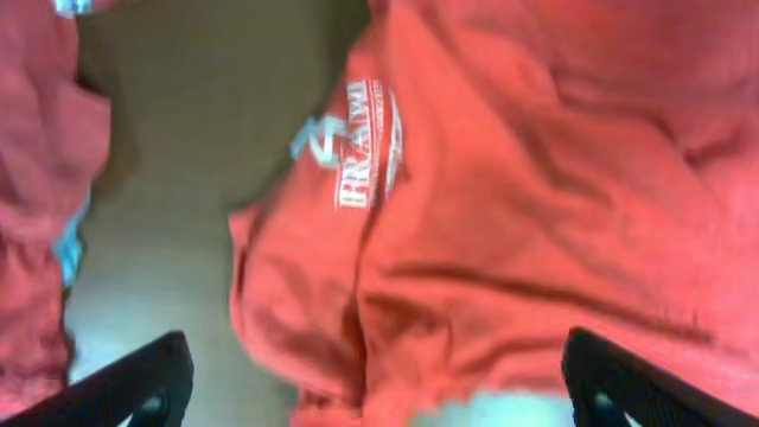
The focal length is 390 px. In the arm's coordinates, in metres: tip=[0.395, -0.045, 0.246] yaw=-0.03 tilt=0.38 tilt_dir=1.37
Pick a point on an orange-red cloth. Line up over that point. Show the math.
Orange-red cloth: at (53, 116)
Spot straight below the gripper: (360, 228)
Offset right in the image ≈ -0.235 m
Offset up in the image ≈ 0.089 m
Image right, in the arm's axes = (cos(yaw), sin(yaw)) = (cos(-0.03), sin(-0.03)) = (1.000, -0.030)
Image up, in the arm's axes = (-sin(yaw), cos(yaw)) = (0.030, 1.000)
Move = offset right × image right + offset up × image up = -0.235 × (1.000, -0.030) + 0.089 × (0.030, 1.000) = (-0.232, 0.096) m
New position = tip + move = (0.395, -0.045) + (-0.232, 0.096) = (0.163, 0.051) m
Distance to move = √((-0.232)² + 0.096²) = 0.251 m
Already lined up (within 0.02 m)? 0.251 ≥ 0.02, so no
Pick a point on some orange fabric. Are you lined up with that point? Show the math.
Orange fabric: at (565, 218)
Spot straight below the gripper: (360, 228)
Offset right in the image ≈ 0.193 m
Offset up in the image ≈ 0.008 m
Image right, in the arm's axes = (cos(yaw), sin(yaw)) = (cos(-0.03), sin(-0.03)) = (1.000, -0.030)
Image up, in the arm's axes = (-sin(yaw), cos(yaw)) = (0.030, 1.000)
Move = offset right × image right + offset up × image up = 0.193 × (1.000, -0.030) + 0.008 × (0.030, 1.000) = (0.193, 0.002) m
New position = tip + move = (0.395, -0.045) + (0.193, 0.002) = (0.588, -0.043) m
Distance to move = √(0.193² + 0.002²) = 0.193 m
Lined up (within 0.02 m)? 0.193 ≥ 0.02, so no
